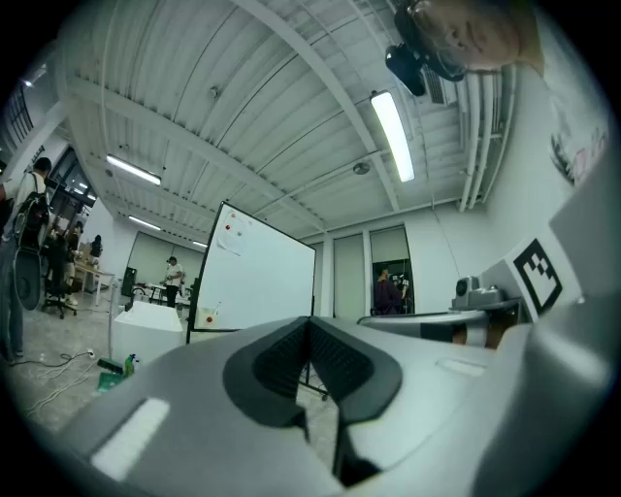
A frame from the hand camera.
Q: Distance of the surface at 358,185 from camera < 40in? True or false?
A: False
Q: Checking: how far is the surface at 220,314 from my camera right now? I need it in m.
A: 0.78m
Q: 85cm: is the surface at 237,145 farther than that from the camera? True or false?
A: True
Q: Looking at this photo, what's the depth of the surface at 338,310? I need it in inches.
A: 109in
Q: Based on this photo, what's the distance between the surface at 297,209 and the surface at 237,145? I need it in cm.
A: 147cm
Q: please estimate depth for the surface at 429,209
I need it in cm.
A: 216cm
